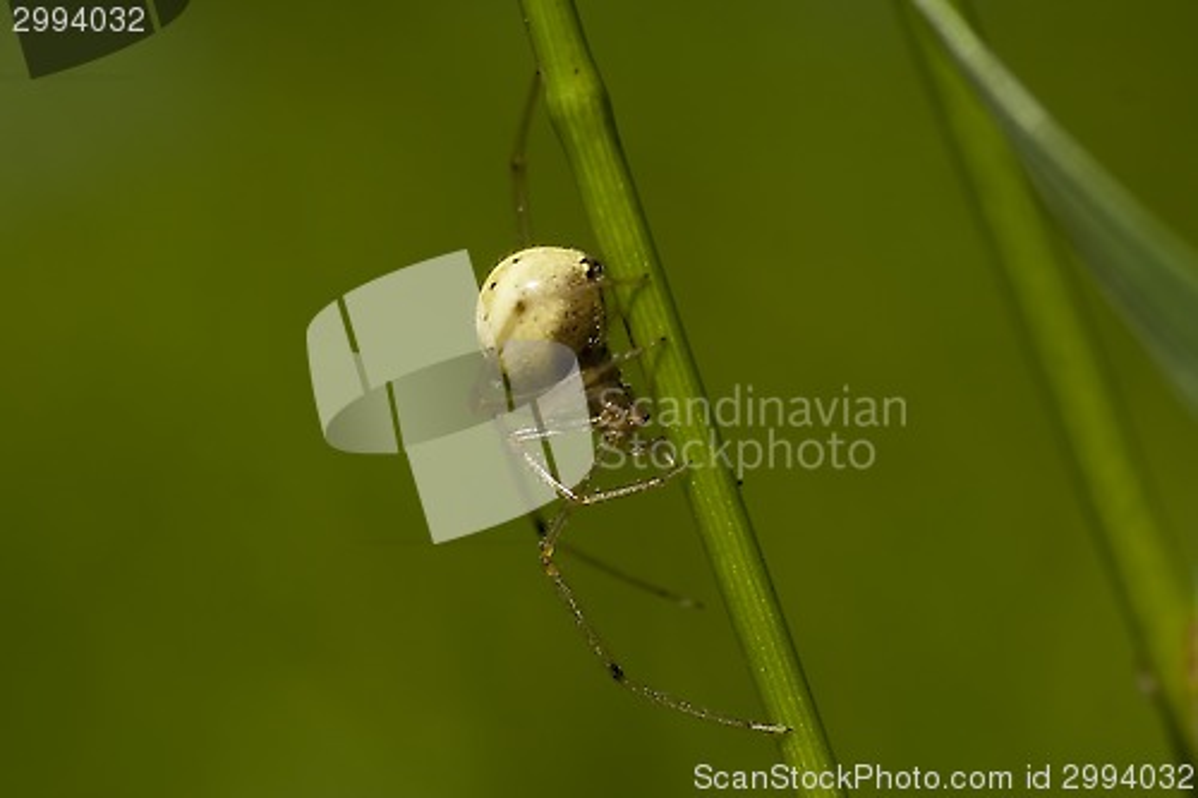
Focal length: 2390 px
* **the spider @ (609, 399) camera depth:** 6 centimetres
